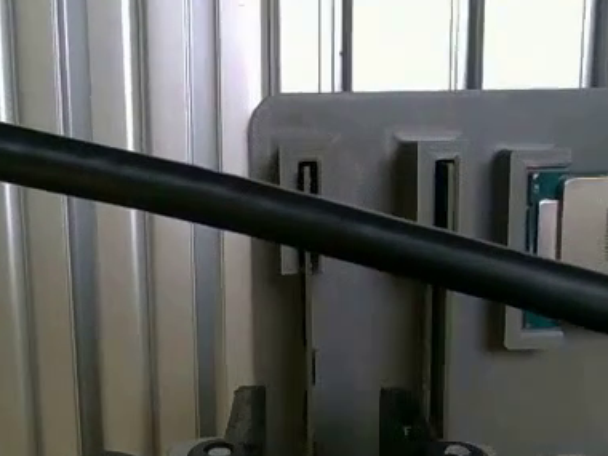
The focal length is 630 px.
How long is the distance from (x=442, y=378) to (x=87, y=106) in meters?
0.135

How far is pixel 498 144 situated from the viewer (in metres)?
0.189

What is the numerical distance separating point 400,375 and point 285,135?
8.2 centimetres

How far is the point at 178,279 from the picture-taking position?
199 millimetres

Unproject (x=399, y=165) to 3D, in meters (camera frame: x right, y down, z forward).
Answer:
(0.028, -0.018, 0.189)

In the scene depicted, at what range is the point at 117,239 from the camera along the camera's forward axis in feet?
0.646

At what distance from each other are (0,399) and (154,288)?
0.064m

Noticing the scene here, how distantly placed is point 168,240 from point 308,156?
0.058 metres

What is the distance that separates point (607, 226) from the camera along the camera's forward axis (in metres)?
0.178

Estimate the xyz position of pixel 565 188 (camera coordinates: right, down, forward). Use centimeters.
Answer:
(7.2, -1.1, 17.7)

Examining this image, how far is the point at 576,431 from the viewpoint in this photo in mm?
199

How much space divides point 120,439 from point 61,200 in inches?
3.17

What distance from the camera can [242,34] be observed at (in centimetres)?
19.1

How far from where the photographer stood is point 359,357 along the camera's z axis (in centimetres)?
19.5

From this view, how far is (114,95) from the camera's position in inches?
7.57

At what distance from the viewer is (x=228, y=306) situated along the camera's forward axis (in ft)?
0.653

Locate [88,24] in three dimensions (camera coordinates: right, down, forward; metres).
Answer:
(-0.066, -0.062, 0.190)

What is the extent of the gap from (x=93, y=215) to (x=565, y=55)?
6.03 inches
